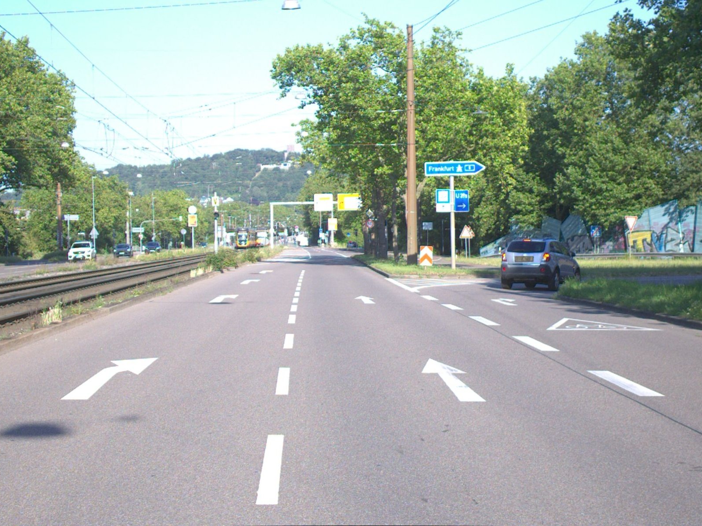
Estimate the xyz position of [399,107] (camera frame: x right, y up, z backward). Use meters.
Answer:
(2.42, 7.82, -75.77)

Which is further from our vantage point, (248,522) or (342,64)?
(342,64)

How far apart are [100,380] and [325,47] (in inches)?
2490

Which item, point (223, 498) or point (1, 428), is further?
point (1, 428)

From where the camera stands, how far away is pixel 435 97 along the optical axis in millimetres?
76589

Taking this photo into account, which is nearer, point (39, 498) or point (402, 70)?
point (39, 498)

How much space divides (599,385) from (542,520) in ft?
25.8

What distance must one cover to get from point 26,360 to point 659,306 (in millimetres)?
15864

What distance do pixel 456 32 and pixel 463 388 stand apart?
208 ft

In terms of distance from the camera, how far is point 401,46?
76828 millimetres

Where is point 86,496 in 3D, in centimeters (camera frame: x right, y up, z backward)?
(-157, -138, -891)

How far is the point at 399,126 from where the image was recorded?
257 feet

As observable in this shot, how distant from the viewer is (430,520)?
8.21m

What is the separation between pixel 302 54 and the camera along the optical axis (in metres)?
77.6

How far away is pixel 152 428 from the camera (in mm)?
11979

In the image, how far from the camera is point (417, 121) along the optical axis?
75025 millimetres

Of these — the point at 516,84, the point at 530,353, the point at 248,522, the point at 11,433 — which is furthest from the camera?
the point at 516,84

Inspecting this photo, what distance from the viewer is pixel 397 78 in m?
74.8

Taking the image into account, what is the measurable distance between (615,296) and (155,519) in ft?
91.1

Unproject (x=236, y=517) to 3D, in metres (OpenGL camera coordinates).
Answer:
(-0.63, -1.38, -8.20)

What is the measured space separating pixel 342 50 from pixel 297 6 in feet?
101

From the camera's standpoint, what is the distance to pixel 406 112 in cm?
7494

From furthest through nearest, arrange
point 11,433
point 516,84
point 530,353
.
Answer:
point 516,84 > point 530,353 > point 11,433
